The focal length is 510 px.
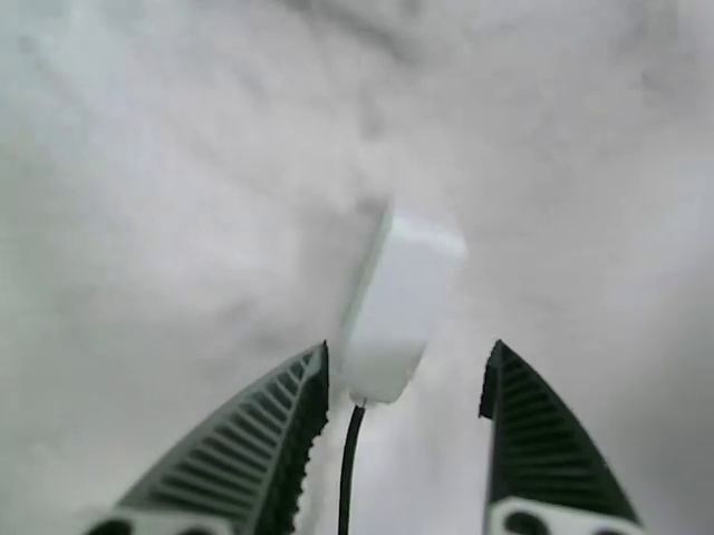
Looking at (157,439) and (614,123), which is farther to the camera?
(157,439)

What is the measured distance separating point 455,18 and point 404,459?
4.97 inches

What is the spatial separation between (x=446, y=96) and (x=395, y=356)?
2.62 inches

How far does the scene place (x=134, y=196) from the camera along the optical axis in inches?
5.37

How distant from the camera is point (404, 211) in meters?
0.13

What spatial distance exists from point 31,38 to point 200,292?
7.6 centimetres

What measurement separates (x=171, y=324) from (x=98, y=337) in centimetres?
2.3

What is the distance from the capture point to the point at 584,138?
0.420 feet

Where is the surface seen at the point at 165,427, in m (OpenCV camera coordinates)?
(-0.057, 0.052, 0.159)

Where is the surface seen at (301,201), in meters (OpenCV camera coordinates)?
(-0.012, -0.016, 0.135)

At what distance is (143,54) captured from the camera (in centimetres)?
12.5

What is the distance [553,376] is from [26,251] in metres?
0.15

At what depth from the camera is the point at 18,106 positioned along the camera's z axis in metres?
0.13

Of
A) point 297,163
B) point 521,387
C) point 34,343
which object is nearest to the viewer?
point 521,387

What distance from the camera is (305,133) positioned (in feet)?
0.42

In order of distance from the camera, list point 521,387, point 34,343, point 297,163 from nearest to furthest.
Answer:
point 521,387, point 297,163, point 34,343

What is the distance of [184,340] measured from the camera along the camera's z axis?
15.0cm

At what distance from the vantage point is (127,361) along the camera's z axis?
15.3cm

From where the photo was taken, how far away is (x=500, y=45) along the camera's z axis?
122 mm

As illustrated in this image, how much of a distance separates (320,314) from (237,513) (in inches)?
2.82

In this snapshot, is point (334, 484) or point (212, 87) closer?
point (212, 87)

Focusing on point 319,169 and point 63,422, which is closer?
point 319,169

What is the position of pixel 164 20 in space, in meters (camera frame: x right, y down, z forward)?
(-0.044, -0.057, 0.122)
